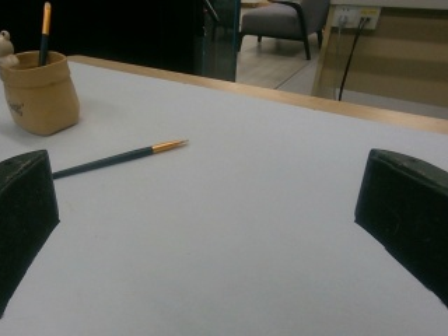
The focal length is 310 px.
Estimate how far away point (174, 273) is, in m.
0.191
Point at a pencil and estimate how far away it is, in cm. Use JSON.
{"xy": [161, 147], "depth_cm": 31.1}
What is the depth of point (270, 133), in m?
0.342
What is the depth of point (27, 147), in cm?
33.1
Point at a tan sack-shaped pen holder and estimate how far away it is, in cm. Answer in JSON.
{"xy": [41, 97], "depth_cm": 32.5}
